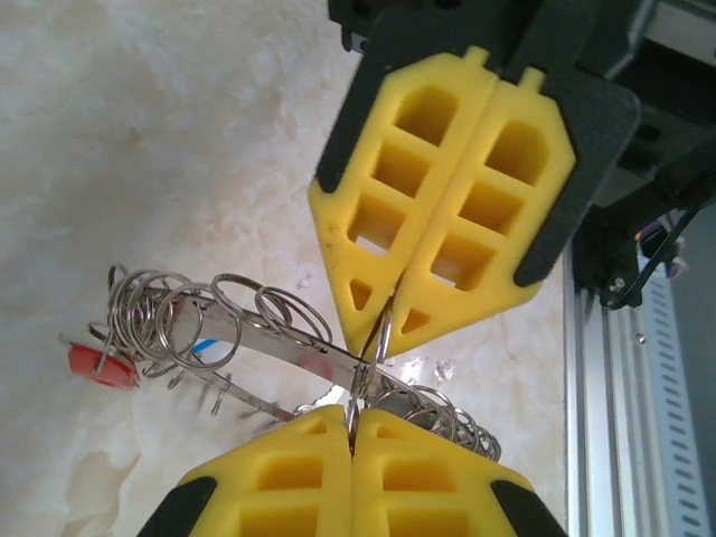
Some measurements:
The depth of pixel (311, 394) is 26.5 cm.
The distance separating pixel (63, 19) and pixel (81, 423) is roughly 28.8 cm.
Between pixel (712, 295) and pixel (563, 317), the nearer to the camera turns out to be pixel (563, 317).
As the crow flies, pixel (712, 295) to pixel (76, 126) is 59.8 cm.
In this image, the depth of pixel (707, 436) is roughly 36.4 cm.
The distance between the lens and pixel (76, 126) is 28.5 cm.
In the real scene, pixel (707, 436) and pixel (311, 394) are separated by 34.3 cm, point to point.
